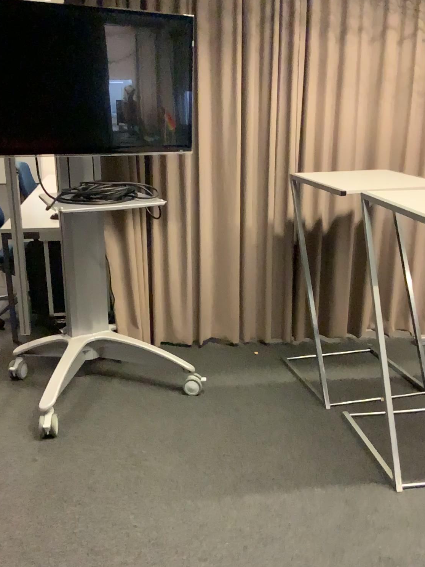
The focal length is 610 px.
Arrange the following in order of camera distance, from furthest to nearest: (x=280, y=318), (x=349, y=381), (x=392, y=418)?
(x=280, y=318) > (x=349, y=381) > (x=392, y=418)

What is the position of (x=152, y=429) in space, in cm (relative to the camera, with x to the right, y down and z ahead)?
(-28, 68, 285)

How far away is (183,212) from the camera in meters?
3.54

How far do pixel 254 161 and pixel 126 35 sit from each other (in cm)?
105

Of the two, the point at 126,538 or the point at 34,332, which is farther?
the point at 34,332

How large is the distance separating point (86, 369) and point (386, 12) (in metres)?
2.58

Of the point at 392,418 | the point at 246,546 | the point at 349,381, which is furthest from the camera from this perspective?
the point at 349,381

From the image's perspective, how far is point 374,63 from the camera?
340 centimetres

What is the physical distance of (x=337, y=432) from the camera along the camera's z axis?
9.30ft

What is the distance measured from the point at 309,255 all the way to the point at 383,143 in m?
0.78

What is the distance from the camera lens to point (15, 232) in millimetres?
3595

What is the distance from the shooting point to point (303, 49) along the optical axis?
3.31 m

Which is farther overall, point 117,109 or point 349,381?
point 349,381

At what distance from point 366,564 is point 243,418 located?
1028 millimetres

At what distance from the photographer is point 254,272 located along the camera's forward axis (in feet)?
12.2

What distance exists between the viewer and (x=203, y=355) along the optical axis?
3.65 metres

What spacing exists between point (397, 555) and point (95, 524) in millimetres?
1066

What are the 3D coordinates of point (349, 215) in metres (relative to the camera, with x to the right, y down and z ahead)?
(0.82, -0.41, 3.63)

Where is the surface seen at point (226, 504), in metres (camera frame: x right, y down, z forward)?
(0.05, 0.84, 2.33)

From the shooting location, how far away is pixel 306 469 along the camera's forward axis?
2.55 meters

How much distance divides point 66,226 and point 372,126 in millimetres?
1823

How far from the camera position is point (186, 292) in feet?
12.1

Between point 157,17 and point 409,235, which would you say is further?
point 409,235
